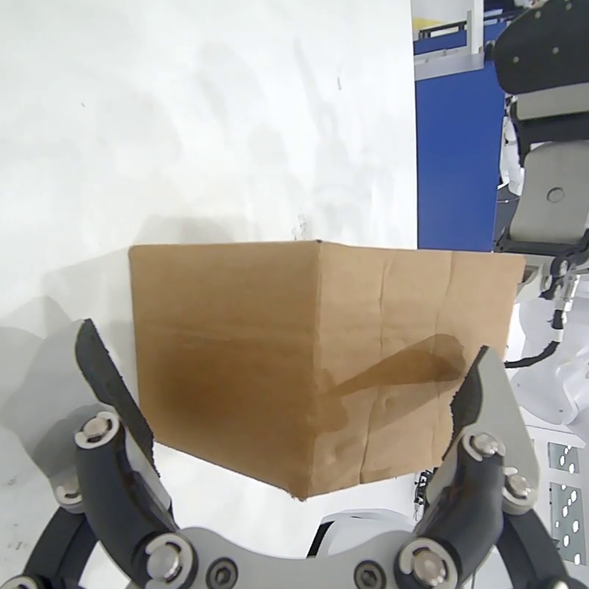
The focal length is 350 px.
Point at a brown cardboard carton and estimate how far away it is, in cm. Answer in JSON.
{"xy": [309, 368], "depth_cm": 9.7}
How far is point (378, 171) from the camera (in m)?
0.39
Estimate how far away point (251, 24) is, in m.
0.18
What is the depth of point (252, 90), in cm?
18.8
